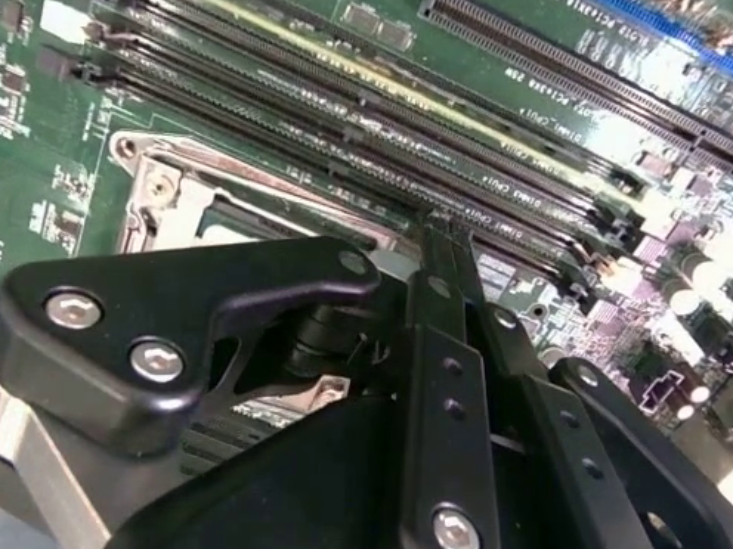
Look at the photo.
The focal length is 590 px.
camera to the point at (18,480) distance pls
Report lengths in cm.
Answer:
The distance between the lens and the point at (18,480) is 7.9 cm.
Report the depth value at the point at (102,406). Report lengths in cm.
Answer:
The z-distance from the camera to the point at (102,406) is 7.0 cm.
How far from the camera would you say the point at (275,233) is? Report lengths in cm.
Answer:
The camera's distance to the point at (275,233) comes out to 16.2 cm.
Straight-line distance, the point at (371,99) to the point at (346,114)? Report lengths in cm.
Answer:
Between the point at (371,99) and the point at (346,114), the distance is 0.8 cm.
